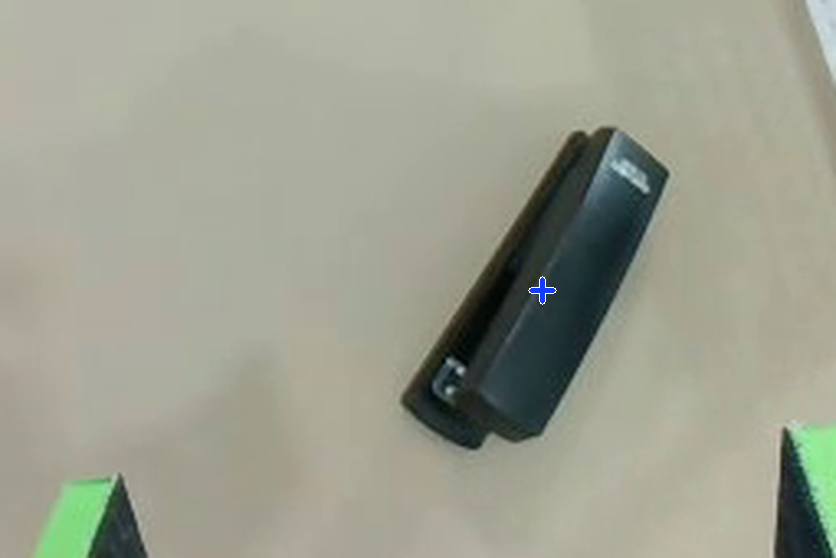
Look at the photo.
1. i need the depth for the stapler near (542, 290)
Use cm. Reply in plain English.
It's 37.7 centimetres away.
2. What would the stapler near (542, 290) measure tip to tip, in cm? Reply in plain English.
Best guess, 12.0 centimetres.
